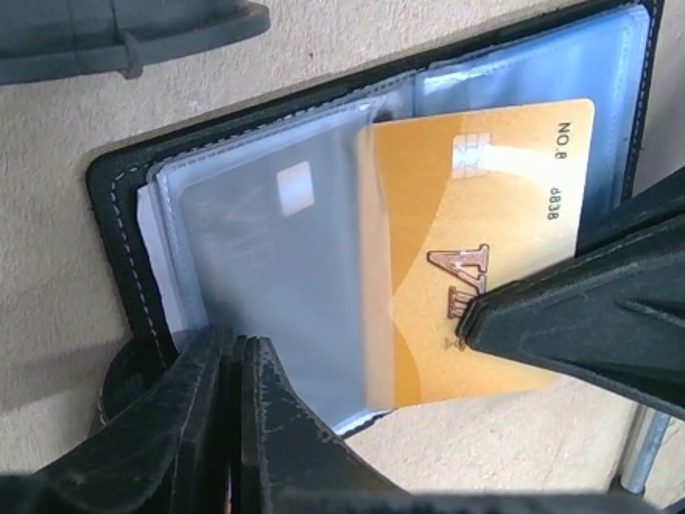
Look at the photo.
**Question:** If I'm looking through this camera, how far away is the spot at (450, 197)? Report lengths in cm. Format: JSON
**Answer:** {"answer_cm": 16.1}

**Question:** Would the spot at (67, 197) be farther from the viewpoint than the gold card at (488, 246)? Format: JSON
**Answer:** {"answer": false}

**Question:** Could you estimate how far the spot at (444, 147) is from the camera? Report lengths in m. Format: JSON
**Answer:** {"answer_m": 0.154}

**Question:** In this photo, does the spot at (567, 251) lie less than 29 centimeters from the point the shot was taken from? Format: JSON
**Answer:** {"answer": true}

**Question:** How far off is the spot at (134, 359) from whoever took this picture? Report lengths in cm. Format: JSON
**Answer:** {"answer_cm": 14.0}

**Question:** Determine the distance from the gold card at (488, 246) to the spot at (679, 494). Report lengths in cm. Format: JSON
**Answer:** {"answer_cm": 29.9}

